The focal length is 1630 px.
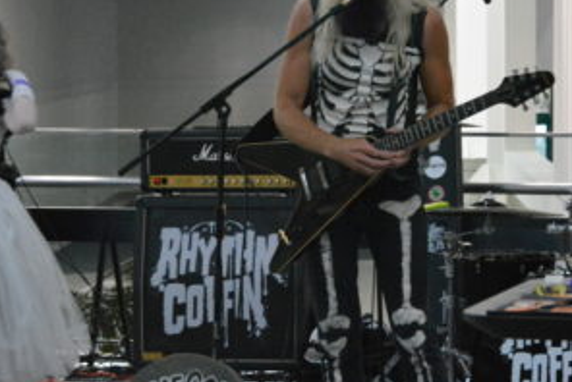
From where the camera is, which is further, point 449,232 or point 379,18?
point 449,232

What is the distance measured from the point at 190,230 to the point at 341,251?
2509 millimetres

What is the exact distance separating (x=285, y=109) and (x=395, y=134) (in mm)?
339

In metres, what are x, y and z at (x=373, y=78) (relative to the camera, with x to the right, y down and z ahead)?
(0.23, -0.30, 4.29)

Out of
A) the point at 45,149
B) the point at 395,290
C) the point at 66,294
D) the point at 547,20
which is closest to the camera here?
the point at 395,290

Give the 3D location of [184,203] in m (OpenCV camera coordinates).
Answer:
(-0.42, 0.05, 6.76)

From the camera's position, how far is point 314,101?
14.5 feet

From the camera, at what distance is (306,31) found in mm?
4314

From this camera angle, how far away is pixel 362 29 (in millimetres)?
4321

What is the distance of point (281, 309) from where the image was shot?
6659mm

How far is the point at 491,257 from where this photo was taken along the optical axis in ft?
19.1

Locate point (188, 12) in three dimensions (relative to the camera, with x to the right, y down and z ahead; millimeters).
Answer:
(-1851, -3388, 30898)

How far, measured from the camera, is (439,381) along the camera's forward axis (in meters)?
4.32

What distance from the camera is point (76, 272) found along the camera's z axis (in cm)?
766

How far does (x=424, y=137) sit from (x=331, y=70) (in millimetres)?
332

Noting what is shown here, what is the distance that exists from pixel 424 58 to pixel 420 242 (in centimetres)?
49

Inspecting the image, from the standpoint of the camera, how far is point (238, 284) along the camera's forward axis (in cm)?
669

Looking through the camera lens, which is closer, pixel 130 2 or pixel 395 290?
pixel 395 290

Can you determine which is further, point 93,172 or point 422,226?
point 93,172

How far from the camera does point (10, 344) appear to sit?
519 centimetres

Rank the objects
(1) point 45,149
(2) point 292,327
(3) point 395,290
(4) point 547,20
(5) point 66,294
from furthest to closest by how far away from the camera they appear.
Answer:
(4) point 547,20, (1) point 45,149, (2) point 292,327, (5) point 66,294, (3) point 395,290

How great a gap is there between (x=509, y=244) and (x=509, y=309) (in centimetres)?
356

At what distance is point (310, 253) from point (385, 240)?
20 centimetres
